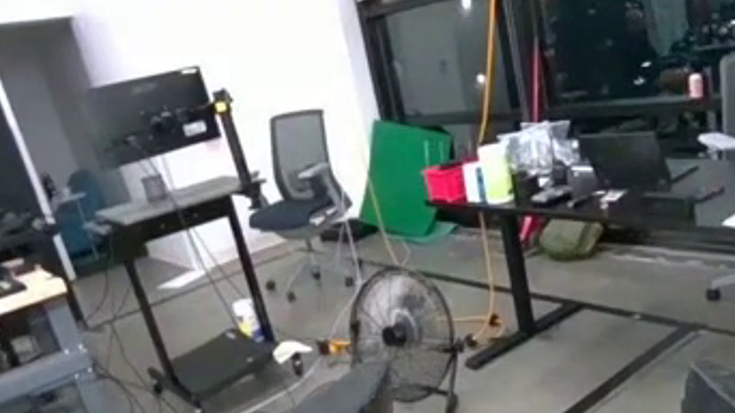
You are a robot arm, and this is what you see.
(1) So how far away from us is pixel column 491, row 330 in this picture? Use a full sentence.
Solution: Along the camera's viewing axis, pixel column 491, row 330 is 3.64 meters out.
(2) Tell me if pixel column 312, row 11 is nearer to the camera than 2.5 meters.
Solution: No.
(3) Which of the two, pixel column 525, row 407 or pixel column 540, row 252, is further from the camera? Use a full sentence.
Solution: Ranking pixel column 525, row 407 and pixel column 540, row 252 by depth, the farther comes out as pixel column 540, row 252.
(4) Estimate the distance between the camera and pixel column 577, row 306. Use a full sentence.
Solution: The distance from the camera to pixel column 577, row 306 comes out to 3.66 meters.
(5) Judge whether pixel column 398, row 39 lies more than 3 meters away from the camera.
Solution: Yes.
(6) So how far away from us is pixel column 585, row 95 in this picture? Use a full sentence.
Solution: The estimated depth of pixel column 585, row 95 from the camera is 4.72 meters.
(7) Distance from pixel column 491, row 330 to pixel column 312, row 11? Use a full sentence.
Solution: The vector from pixel column 312, row 11 to pixel column 491, row 330 has a length of 3.18 meters.
